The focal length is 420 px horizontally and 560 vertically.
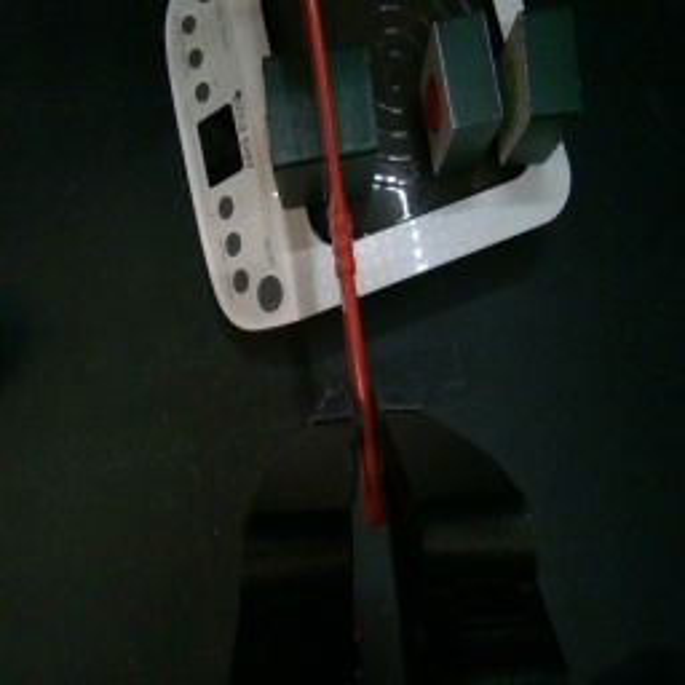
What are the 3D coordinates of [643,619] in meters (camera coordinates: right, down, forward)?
(0.159, 0.112, 0.222)

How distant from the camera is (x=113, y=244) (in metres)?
0.244

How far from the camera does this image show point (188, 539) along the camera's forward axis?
0.225 metres

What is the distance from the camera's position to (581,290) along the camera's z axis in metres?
0.242

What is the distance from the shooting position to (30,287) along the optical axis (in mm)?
241

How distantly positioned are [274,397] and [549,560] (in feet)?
0.537

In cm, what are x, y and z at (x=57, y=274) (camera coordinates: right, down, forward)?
(-16.7, -2.9, 24.2)

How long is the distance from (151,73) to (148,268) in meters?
0.093

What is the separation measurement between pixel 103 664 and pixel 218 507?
8.3cm

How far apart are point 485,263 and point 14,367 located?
27.2cm

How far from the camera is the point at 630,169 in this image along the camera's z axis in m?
0.251

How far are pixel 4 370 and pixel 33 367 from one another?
1.6cm

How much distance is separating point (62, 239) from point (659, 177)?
1.170 ft

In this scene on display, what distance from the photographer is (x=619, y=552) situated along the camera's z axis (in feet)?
0.740

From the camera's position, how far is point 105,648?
0.218 metres

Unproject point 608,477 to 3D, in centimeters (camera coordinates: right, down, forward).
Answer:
(14.6, 5.7, 23.0)

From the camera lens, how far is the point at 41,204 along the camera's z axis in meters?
0.247

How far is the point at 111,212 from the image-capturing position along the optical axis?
0.246m
